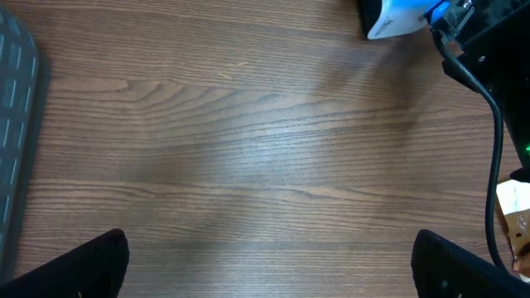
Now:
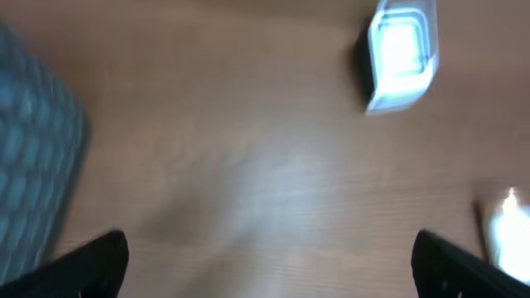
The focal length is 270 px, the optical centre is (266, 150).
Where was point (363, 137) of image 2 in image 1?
[362, 69]
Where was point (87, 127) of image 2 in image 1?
[42, 56]
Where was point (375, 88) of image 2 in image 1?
[381, 7]
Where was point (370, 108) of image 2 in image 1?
[372, 32]
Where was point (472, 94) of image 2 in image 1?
hidden
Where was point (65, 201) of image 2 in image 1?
[31, 143]
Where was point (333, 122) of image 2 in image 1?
[329, 50]
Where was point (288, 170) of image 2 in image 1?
[279, 106]
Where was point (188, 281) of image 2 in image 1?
[176, 222]
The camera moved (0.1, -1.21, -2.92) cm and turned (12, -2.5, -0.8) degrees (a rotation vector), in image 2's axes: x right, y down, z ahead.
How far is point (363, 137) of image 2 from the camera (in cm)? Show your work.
Match in image 1: (362, 69)
Lens distortion: small
With the camera's turn undone = (362, 69) rotated by (-12, 2.5, 0.8) degrees = (372, 128)
Parallax in x = 372 - 363 = 9 px, too small to triangulate
Depth ≈ 39.5 cm
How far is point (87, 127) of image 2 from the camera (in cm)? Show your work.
Match in image 1: (42, 56)
Lens distortion: small
With the camera's turn undone = (42, 56) rotated by (-12, 2.5, 0.8) degrees = (72, 115)
Parallax in x = 72 - 87 = -15 px
Pixels from centre = 72 - 266 = -194 px
Depth = (focal length · move right - pixels from centre · move ahead) / parallax = (270 · 0.1 - (-194) · (-2.92)) / (-15) = (27 - 566.48) / (-15) = -539.48 / (-15) = 36.0 cm
